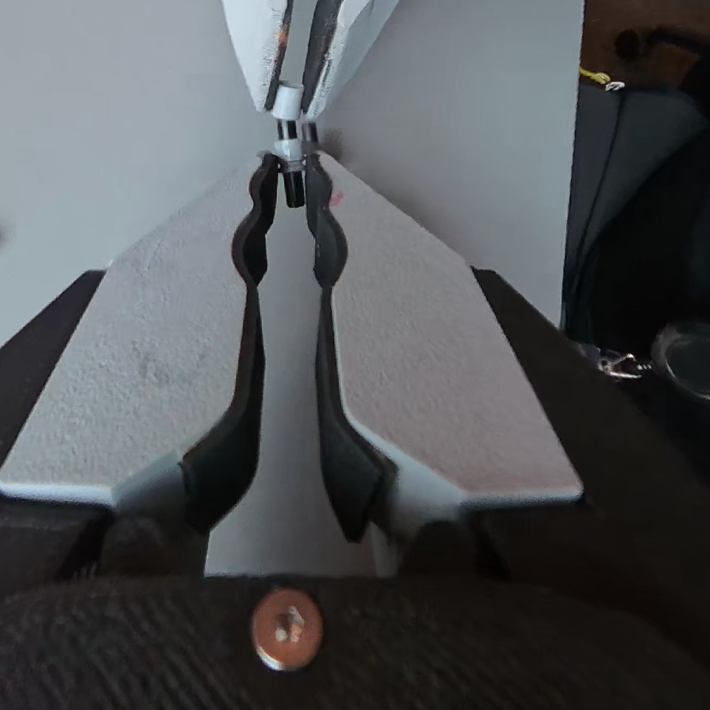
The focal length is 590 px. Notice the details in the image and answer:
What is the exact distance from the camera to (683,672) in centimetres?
6.0

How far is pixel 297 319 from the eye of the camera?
17.6cm

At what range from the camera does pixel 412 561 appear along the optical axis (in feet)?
0.214

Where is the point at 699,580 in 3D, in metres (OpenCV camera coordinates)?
(0.032, 0.019, 0.068)

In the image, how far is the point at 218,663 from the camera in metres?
0.054

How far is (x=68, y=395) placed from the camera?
0.074 metres

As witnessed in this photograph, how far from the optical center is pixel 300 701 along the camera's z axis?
0.053 m

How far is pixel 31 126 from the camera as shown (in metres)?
0.162

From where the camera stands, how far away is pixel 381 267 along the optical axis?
0.096m

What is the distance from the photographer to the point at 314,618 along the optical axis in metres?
0.058
